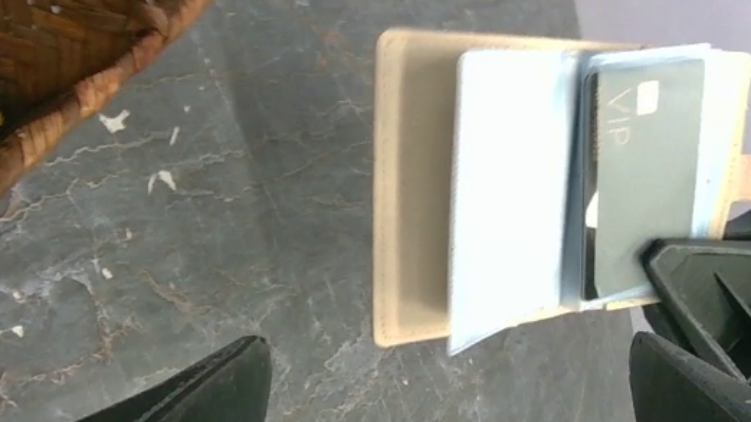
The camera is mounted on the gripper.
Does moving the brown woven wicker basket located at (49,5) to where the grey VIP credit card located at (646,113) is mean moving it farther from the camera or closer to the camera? farther
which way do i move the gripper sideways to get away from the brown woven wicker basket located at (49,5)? right
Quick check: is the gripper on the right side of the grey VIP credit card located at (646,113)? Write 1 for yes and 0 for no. 0
